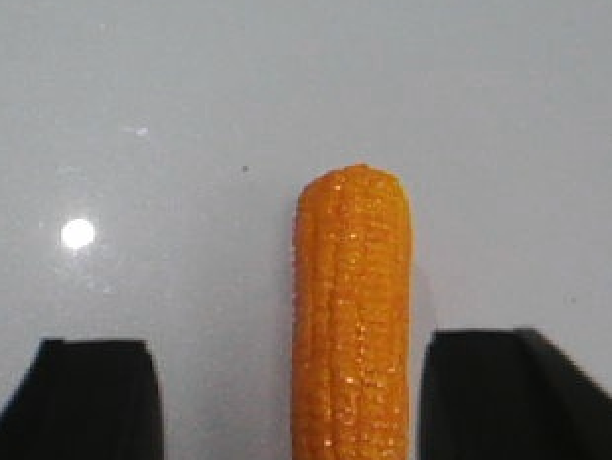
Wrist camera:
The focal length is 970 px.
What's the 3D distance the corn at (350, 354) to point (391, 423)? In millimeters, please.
25 millimeters
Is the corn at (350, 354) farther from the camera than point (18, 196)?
no
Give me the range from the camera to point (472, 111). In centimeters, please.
42.7 centimeters
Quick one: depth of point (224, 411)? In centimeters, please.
35.7 centimeters
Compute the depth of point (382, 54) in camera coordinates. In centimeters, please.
44.3 centimeters
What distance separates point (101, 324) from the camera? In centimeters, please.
37.3 centimeters
